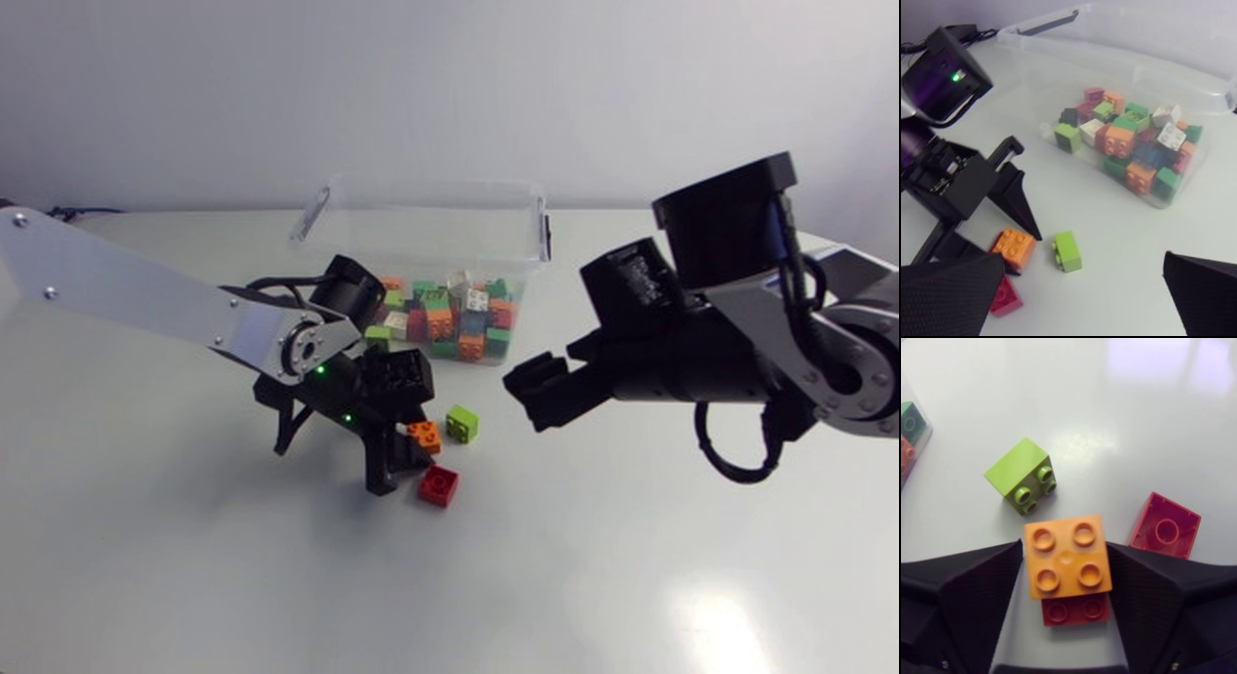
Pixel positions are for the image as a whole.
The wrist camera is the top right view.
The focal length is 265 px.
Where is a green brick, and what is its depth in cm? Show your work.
Pixel: (1065, 249)
Opposite edges: (1058, 232), (1073, 271)
Apparent span = √((1073 − 1058)² + (271 − 232)²) = 42 px
True span ≈ 4.3 cm
Depth = focal length × true span ÷ apparent span = 265 × 4.3 ÷ 42 = 27.1 cm
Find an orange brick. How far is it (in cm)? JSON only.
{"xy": [1010, 247], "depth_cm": 25.0}
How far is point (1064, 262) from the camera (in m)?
0.247
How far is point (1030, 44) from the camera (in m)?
0.241
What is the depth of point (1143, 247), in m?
0.284
